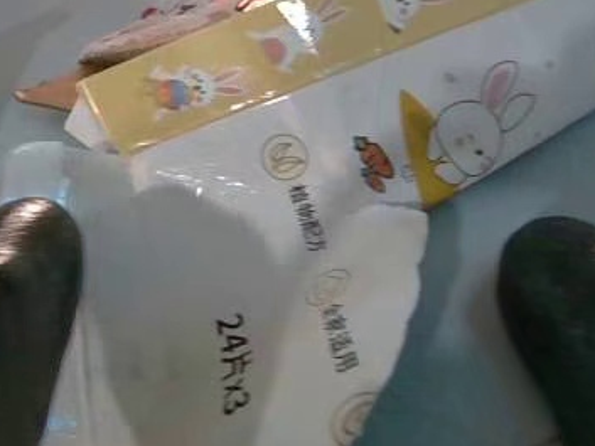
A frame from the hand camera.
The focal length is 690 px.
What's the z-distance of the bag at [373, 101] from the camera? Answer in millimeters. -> Depth: 125 mm.
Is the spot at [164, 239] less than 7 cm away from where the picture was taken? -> no
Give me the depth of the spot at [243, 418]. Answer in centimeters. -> Maybe 10.0 cm.
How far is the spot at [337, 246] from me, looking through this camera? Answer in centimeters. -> The camera is 11.7 cm from the spot at [337, 246].
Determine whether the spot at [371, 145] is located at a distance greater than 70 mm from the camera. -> yes
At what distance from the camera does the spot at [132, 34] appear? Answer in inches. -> Looks like 8.1 in.
